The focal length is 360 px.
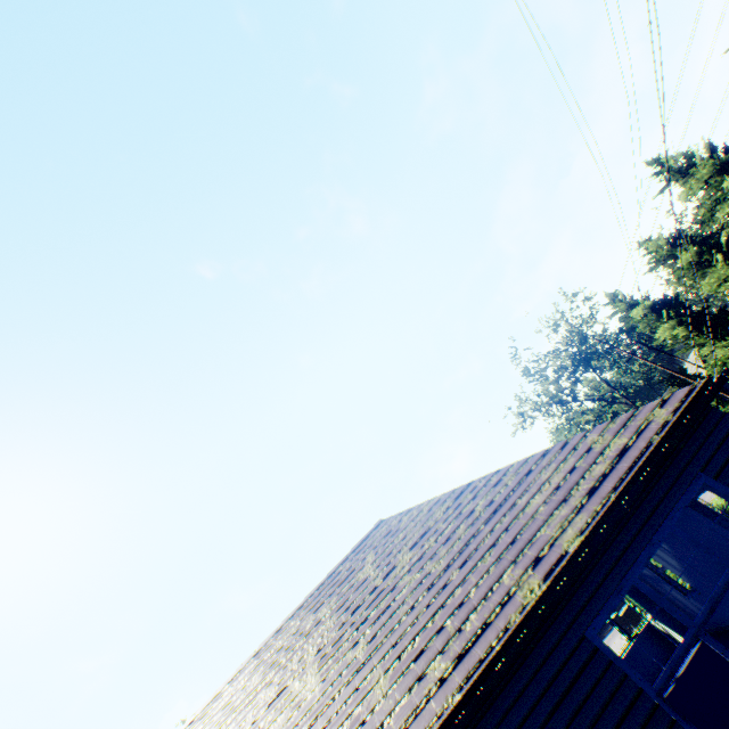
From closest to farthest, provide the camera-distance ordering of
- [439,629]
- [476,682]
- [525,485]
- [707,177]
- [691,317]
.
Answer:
[476,682] → [439,629] → [525,485] → [707,177] → [691,317]

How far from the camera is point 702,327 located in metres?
26.2

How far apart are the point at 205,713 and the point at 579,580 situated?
403 inches

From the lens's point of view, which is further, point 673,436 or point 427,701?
point 673,436

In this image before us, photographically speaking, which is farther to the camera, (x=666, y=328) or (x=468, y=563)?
(x=666, y=328)

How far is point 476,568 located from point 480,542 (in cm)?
60

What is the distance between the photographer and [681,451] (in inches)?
219

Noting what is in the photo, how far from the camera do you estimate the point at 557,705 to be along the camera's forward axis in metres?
4.38

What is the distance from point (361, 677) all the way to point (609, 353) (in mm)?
48606

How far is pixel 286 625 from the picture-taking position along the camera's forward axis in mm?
10102

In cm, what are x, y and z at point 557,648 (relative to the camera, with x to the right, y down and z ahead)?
(248, 365, 468)

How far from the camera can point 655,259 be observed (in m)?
24.2

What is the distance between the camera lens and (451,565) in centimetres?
679

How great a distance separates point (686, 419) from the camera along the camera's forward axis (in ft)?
17.7

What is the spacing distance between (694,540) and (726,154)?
2449 centimetres

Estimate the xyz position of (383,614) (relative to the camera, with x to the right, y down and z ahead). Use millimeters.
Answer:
(368, 4890, 7129)

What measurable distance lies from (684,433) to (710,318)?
92.0 ft

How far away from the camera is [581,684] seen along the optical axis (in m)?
4.43

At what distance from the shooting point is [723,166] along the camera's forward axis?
62.2ft

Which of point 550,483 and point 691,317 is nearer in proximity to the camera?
point 550,483

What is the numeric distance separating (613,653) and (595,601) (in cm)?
53

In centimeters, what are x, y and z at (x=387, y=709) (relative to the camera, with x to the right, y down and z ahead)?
(33, 489, 517)

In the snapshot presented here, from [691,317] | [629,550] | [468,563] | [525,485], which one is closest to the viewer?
[629,550]
